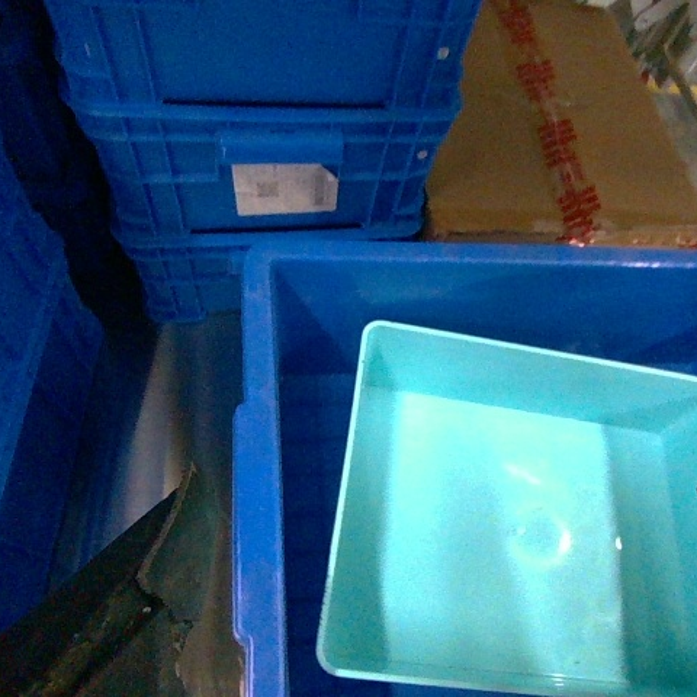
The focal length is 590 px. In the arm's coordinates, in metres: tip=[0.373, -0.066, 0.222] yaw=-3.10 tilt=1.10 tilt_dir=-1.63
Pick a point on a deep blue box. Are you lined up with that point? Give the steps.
Deep blue box: pixel (170, 51)
Going straight down, the gripper lands at: (339, 658)
Gap right in the image ≈ -0.149 m
Gap up in the image ≈ 0.381 m
Image right, in the arm's axes = (cos(yaw), sin(yaw)) = (cos(-3.10), sin(-3.10)) = (-0.999, -0.042)
Image up, in the arm's axes = (-sin(yaw), cos(yaw)) = (0.042, -0.999)
Move = gap right × image right + gap up × image up = -0.149 × (-0.999, -0.042) + 0.381 × (0.042, -0.999) = (0.165, -0.374) m
Target = tip + move = (0.373, -0.066) + (0.165, -0.374) = (0.538, -0.440) m
Distance to move = √(0.165² + (-0.374)²) = 0.409 m
Lined up (within 0.02 m)? 0.409 ≥ 0.02, so no
